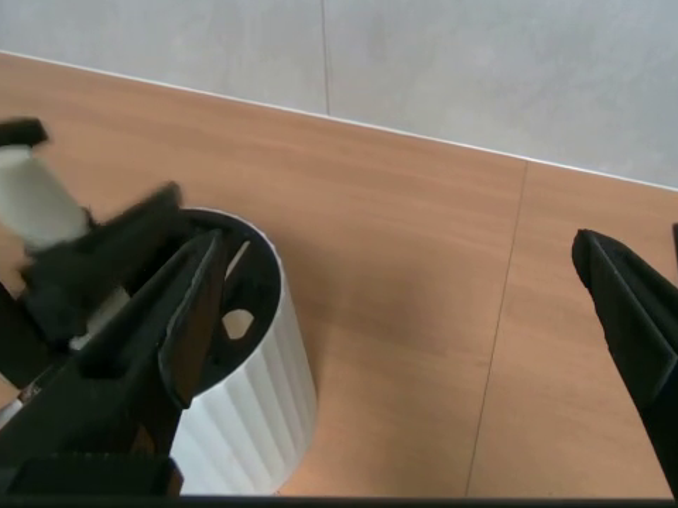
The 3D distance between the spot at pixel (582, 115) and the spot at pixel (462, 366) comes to 0.376m.
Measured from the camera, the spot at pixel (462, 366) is 0.442m away.
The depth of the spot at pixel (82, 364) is 0.078m.
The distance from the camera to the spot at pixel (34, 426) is 0.067m.
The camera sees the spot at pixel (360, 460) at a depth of 0.390m.
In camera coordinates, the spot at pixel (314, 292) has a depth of 0.508m.
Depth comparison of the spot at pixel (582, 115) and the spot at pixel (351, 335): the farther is the spot at pixel (582, 115).
